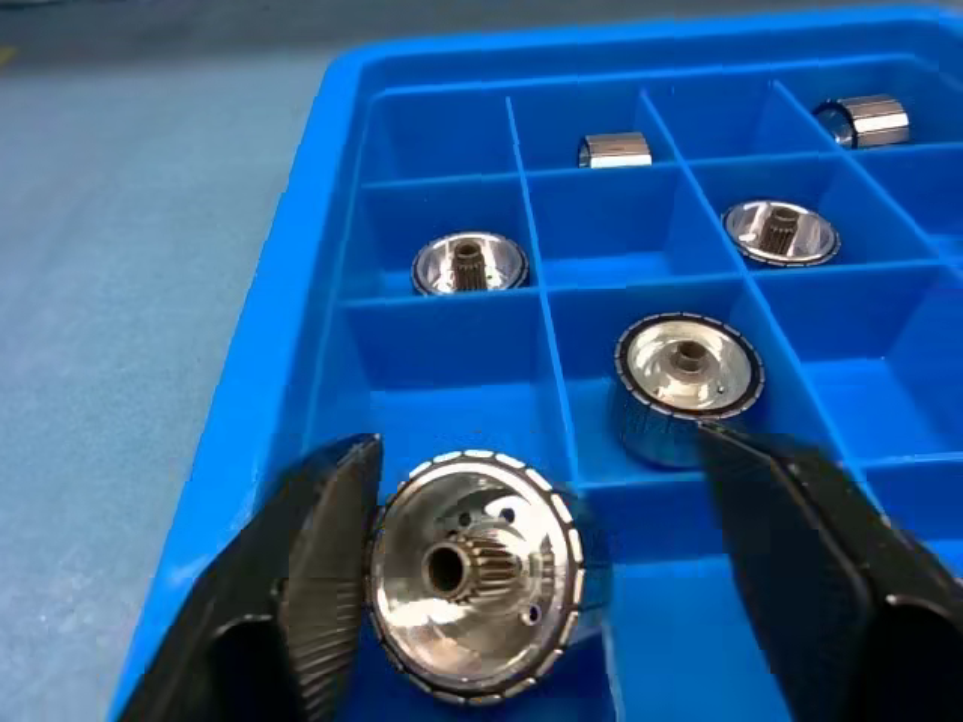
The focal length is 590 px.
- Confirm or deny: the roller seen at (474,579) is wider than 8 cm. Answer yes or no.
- no
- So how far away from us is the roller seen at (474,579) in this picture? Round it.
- 10 cm
